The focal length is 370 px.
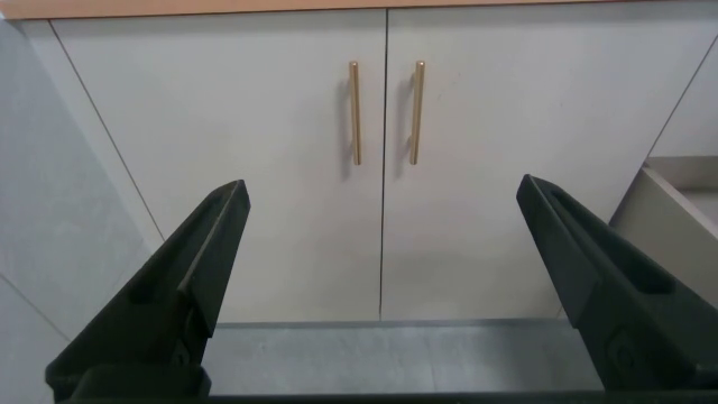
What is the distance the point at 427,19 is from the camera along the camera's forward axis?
1.401ft

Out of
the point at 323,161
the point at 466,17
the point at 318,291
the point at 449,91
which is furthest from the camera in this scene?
the point at 318,291

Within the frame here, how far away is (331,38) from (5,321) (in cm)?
51.0

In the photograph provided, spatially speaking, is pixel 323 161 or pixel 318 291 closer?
pixel 323 161

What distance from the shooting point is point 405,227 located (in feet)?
2.17

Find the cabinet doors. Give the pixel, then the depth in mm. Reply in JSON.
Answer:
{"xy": [506, 202], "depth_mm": 623}

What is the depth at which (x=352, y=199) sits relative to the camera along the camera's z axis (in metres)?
0.62

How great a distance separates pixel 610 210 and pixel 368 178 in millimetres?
432

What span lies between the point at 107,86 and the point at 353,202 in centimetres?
39.0

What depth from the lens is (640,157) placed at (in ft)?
1.85

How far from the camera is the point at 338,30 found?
436mm

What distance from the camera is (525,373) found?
0.87 m

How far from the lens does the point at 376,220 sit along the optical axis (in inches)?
25.64

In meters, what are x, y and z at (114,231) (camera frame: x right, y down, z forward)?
(-0.404, 0.039, 0.596)

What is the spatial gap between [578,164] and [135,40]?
0.65 m

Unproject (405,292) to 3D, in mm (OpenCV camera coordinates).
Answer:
(102, 183, 795)

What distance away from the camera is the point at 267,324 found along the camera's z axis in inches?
38.12

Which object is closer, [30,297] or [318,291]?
[30,297]
